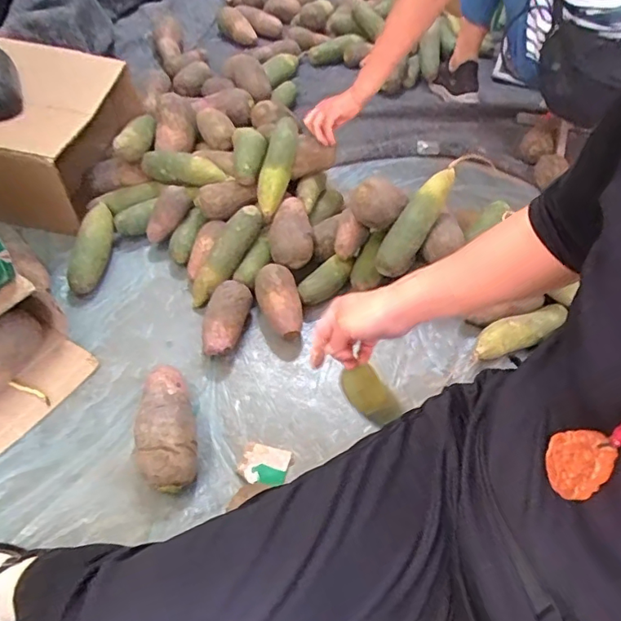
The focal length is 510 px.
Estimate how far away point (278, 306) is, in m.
0.85
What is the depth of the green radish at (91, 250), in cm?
95.1
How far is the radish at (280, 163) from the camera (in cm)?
94.3
